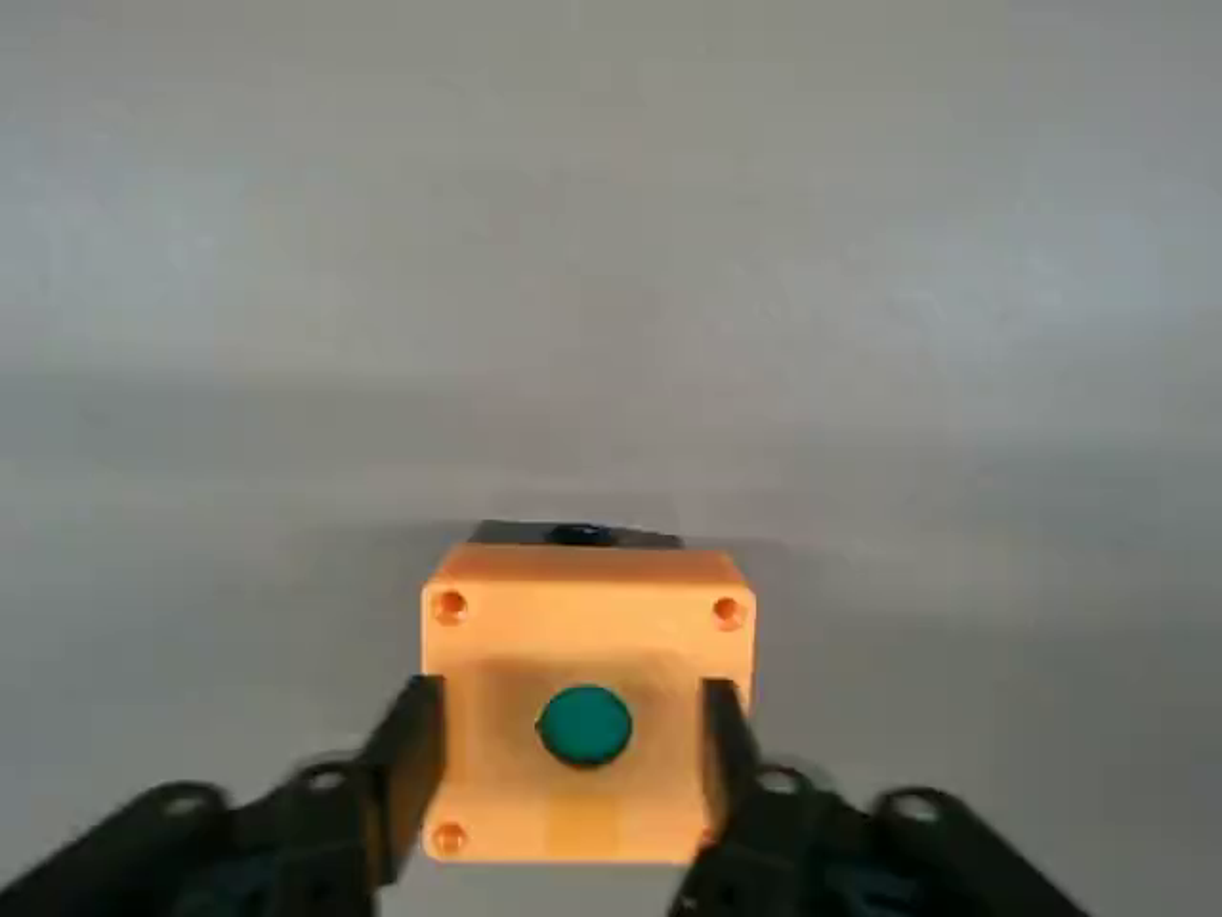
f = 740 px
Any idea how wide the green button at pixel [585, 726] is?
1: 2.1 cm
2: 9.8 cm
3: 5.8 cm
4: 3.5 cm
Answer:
1: 2.1 cm
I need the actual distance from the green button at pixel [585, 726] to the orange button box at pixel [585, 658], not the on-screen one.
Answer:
1.7 cm.
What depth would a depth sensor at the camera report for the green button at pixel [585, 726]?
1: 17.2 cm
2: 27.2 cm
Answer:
1: 17.2 cm
